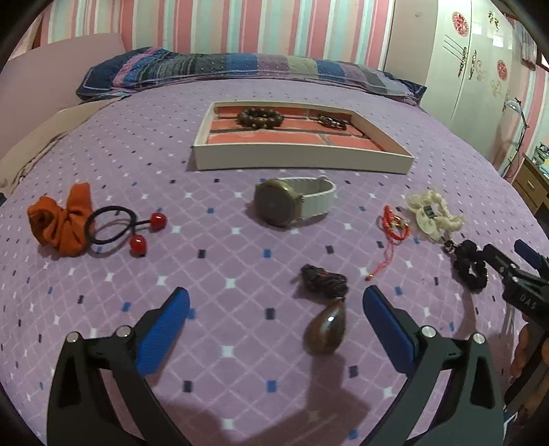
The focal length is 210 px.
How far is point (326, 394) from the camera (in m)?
0.10
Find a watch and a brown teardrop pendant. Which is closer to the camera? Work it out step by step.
Watch: at (292, 202), depth: about 17.3 cm
Brown teardrop pendant: at (324, 328), depth: about 11.9 cm
Depths: 11.9 < 17.3
Answer: brown teardrop pendant
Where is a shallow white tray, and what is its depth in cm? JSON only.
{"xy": [302, 160], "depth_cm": 25.8}
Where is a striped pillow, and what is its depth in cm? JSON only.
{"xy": [240, 69], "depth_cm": 84.5}
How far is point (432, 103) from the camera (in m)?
1.02
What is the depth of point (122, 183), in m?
0.22
